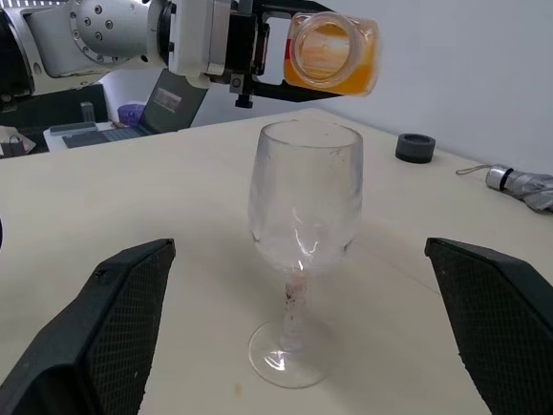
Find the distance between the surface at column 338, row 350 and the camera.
Depth: 29.8 cm.
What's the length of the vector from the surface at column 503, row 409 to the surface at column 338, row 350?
23.9 cm
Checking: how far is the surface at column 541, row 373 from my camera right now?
The surface at column 541, row 373 sits about 6.3 cm away.
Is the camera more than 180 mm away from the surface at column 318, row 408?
yes
